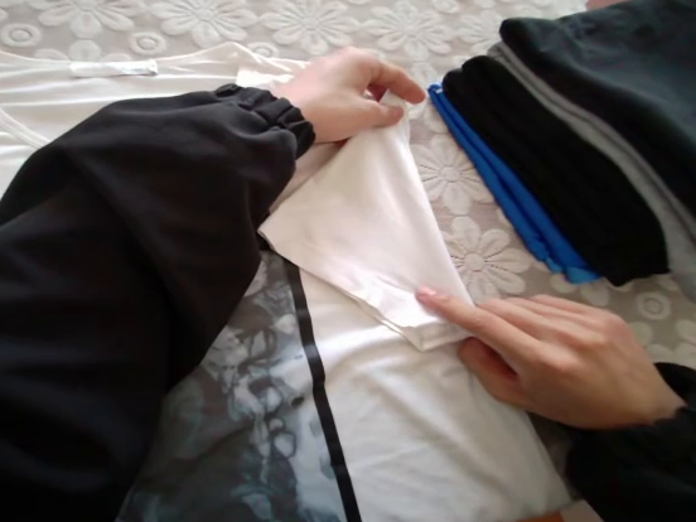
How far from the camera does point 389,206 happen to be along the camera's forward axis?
0.310m

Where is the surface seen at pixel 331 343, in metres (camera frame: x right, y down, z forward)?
(-0.013, 0.073, 0.273)

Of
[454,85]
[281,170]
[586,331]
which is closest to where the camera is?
[281,170]

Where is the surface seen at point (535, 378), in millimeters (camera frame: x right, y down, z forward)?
(102, 88, 263)

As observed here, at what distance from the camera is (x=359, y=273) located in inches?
11.40

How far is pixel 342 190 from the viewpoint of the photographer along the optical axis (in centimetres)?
29.9

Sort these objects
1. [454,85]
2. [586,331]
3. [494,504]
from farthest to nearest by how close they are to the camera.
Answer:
[454,85] → [494,504] → [586,331]

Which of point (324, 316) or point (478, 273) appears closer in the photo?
point (324, 316)

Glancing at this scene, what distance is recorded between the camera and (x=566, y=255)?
0.358m

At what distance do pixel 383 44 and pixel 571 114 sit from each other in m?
0.184

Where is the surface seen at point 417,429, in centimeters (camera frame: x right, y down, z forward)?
(4.1, 14.4, 28.3)

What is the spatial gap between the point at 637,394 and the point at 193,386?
25.6 cm

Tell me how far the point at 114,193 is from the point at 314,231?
0.492 feet

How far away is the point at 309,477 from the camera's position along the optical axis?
25.0 centimetres

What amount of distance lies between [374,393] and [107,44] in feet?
1.331

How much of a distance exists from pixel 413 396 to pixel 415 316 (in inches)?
2.72

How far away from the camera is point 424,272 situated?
307mm

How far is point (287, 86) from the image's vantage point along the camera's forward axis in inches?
9.89

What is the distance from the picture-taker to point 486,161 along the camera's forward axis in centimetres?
35.9

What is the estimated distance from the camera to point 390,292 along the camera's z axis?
0.297 metres

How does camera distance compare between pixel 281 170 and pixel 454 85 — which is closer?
pixel 281 170

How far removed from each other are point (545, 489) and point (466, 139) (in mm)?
339

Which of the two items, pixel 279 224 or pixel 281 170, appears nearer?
pixel 281 170
